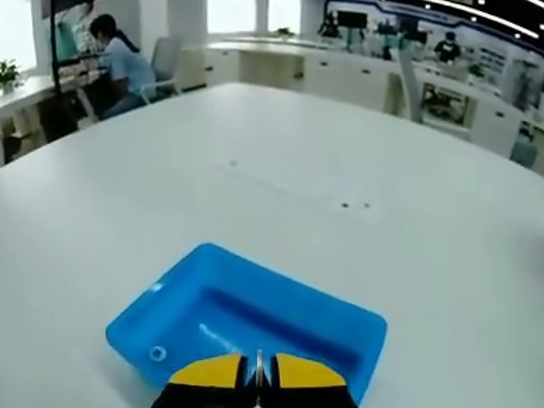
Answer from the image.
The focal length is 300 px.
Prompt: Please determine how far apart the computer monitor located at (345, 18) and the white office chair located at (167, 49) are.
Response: 389.3 cm

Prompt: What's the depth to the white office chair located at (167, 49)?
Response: 191.2 cm

